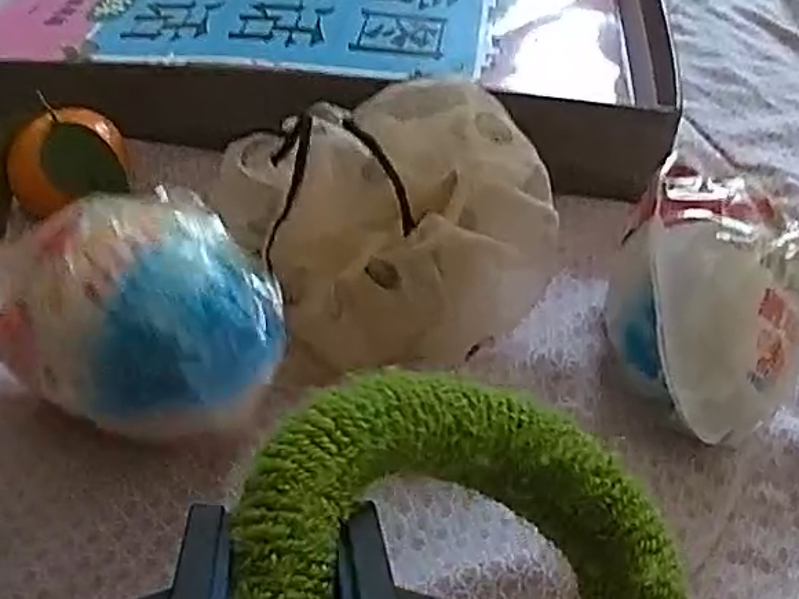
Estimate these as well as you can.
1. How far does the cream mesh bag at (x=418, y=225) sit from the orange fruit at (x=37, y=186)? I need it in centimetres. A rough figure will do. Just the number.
12
